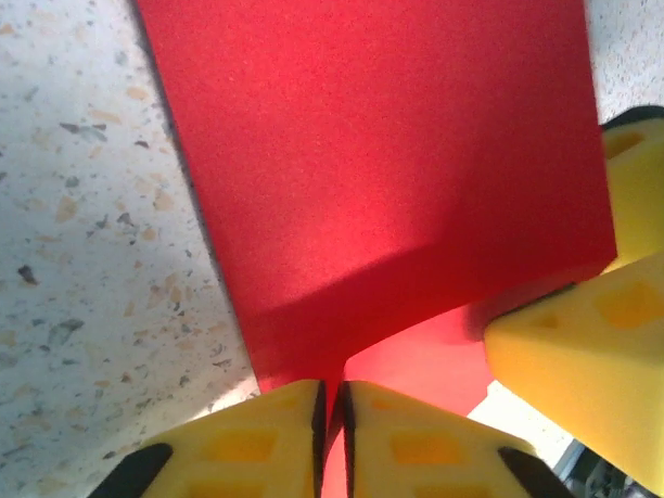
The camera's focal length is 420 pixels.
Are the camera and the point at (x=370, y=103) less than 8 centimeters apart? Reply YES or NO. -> NO
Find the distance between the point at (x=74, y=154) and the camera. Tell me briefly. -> The camera depth at the point at (x=74, y=154) is 7.0 centimeters.
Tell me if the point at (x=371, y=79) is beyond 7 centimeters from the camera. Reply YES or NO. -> YES
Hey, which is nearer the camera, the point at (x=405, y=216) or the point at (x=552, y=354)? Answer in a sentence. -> Looking at the point at (x=405, y=216) and the point at (x=552, y=354), the camera sits closer to the point at (x=552, y=354).
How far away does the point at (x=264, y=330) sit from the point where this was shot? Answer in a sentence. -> From where the picture was taken, the point at (x=264, y=330) is about 10.0 centimeters away.
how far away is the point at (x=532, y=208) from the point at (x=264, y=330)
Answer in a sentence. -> In the real scene, the point at (x=264, y=330) and the point at (x=532, y=208) are separated by 8.1 centimeters, point to point.
